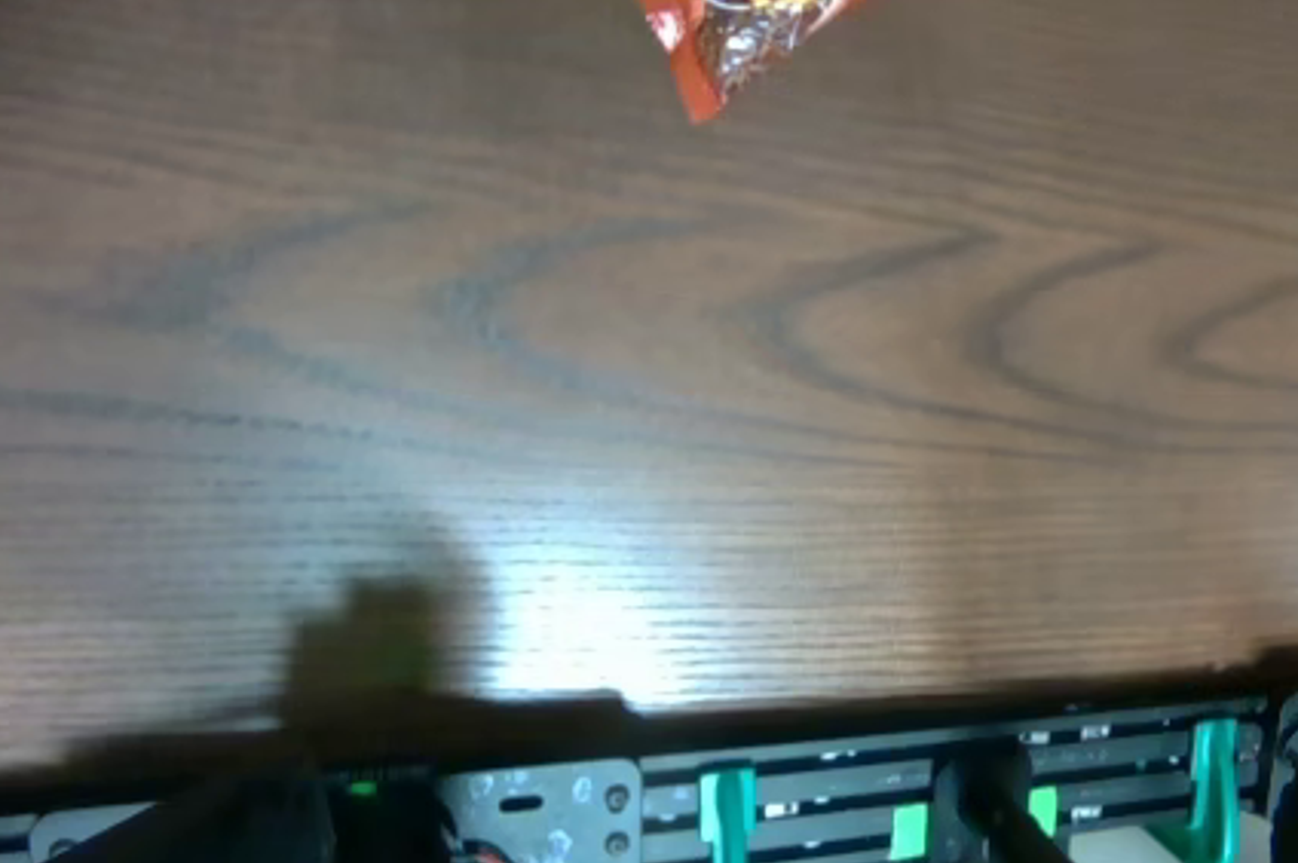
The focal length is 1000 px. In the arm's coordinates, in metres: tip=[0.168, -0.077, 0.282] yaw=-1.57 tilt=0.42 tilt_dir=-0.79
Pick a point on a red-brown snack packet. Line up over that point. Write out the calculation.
Red-brown snack packet: pixel (736, 7)
Where the gripper would land: (556, 418)
Error right in the picture ≈ 0.064 m
Error up in the picture ≈ 0.146 m
Picture right, in the arm's axes = (cos(yaw), sin(yaw)) = (cos(-1.57), sin(-1.57)) = (0.001, -1.000)
Picture up, in the arm's axes = (-sin(yaw), cos(yaw)) = (1.000, 0.001)
Move = error right × picture right + error up × picture up = 0.064 × (0.001, -1.000) + 0.146 × (1.000, 0.001) = (0.146, -0.064) m
New position = tip + move = (0.168, -0.077) + (0.146, -0.064) = (0.314, -0.141) m
Distance to move = √(0.146² + (-0.064)²) = 0.159 m
Lined up to begin with (within 0.02 m)? 0.159 ≥ 0.02, so no
